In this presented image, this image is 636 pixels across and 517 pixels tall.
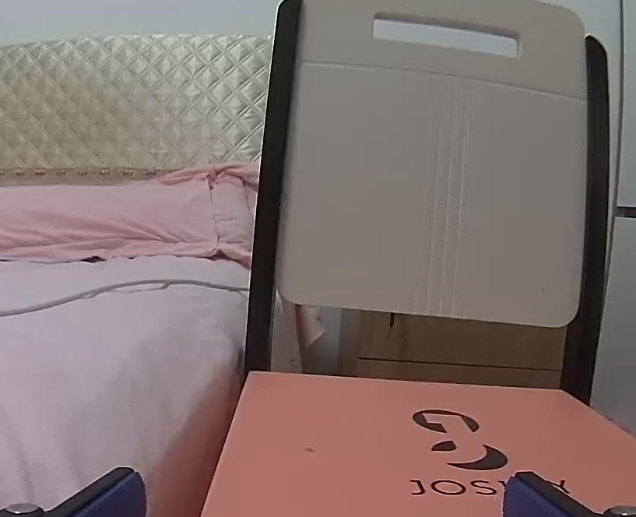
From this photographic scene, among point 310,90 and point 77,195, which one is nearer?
point 310,90

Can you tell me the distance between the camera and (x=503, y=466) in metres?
0.324

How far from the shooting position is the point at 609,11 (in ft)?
4.421

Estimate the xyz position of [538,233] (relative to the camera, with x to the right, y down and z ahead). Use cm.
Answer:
(20.9, -2.7, 53.0)

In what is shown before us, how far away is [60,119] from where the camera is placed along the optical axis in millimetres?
1264

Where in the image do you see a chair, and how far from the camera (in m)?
(437,188), 0.535 m

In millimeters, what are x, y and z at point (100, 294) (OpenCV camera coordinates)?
(-201, 30, 515)

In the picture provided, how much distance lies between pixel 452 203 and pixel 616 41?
119.4cm

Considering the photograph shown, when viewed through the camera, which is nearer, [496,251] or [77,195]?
[496,251]

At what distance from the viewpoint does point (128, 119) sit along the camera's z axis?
1274 millimetres

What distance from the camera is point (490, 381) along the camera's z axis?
3.240 feet

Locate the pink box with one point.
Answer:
(391, 483)

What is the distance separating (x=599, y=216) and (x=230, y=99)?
957 mm

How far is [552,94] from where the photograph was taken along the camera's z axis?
536 millimetres

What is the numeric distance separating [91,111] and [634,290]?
136.2 centimetres

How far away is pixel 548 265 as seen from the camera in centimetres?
52.9

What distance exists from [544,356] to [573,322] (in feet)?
1.646

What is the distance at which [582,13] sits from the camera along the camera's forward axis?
1.352 m

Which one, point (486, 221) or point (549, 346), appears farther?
point (549, 346)
